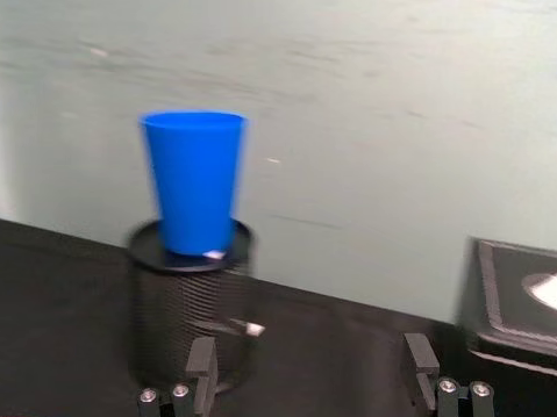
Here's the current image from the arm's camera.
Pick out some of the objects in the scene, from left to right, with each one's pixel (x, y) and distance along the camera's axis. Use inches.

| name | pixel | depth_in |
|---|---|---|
| black mesh pen holder | [178, 300] | 10.8 |
| blue plastic cup | [194, 156] | 10.1 |

